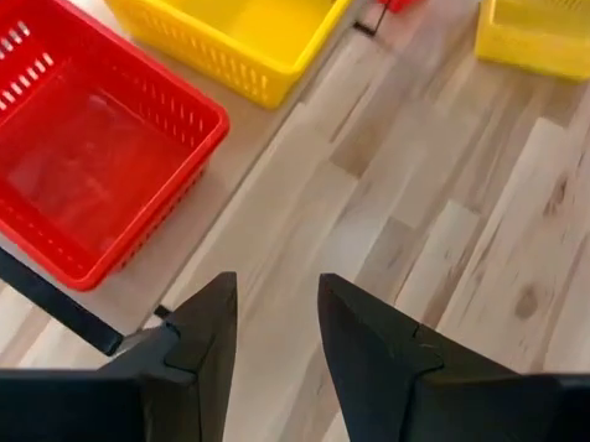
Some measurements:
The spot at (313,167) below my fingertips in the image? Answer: No.
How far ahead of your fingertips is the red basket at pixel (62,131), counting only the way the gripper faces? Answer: About 6.8 in.
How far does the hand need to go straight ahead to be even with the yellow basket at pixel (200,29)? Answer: That'd be 6.0 in.
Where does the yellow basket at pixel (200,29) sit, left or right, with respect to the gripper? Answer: Left.
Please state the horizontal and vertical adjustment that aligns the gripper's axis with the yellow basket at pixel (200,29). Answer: The gripper should go 1.5 in left and 3.2 in up.
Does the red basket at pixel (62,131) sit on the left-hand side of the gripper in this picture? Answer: Yes.
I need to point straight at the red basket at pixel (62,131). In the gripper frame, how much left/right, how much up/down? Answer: The sideways and vertical offset from the gripper's axis to the red basket at pixel (62,131) is 5.3 in left and 0.9 in up.
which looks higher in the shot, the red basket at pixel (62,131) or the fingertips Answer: In the shot, the red basket at pixel (62,131) appears higher than the fingertips.
